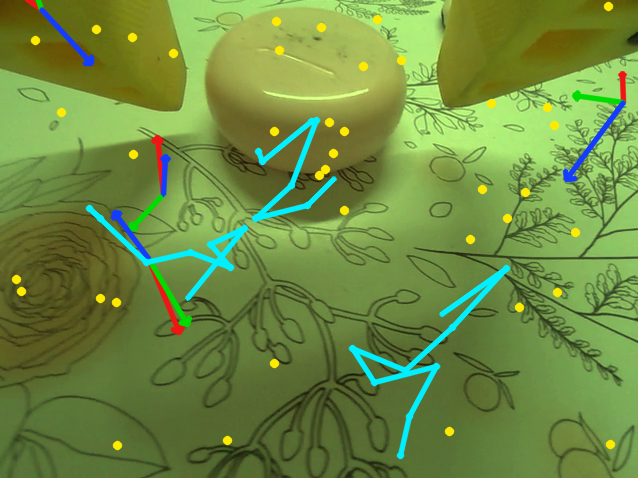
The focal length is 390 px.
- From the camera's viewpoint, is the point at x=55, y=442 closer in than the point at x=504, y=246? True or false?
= true
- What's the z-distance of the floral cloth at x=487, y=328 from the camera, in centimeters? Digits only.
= 7.9
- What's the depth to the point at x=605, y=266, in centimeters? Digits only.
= 8.8
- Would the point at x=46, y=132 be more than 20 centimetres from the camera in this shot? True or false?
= false
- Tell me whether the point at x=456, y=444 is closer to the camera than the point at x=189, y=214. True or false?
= true
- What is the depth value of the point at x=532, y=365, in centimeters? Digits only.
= 7.5
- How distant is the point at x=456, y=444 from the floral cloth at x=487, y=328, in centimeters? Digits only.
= 2.4
